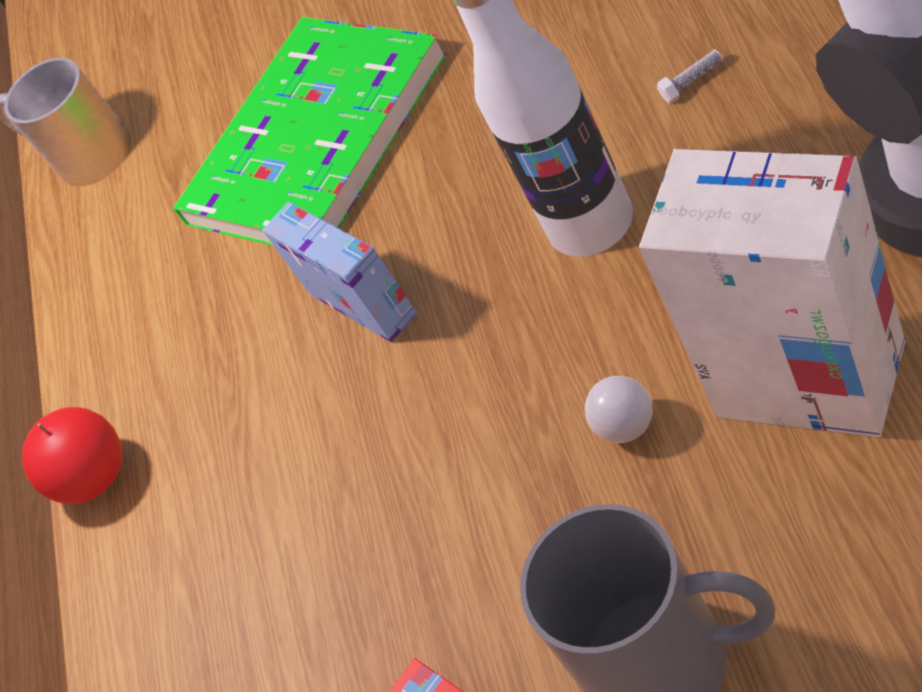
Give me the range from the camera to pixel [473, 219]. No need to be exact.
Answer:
It's roughly 1087 mm from the lens.
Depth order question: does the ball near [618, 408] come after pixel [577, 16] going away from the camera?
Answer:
no
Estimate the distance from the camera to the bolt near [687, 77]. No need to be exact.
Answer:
1074 mm or so.
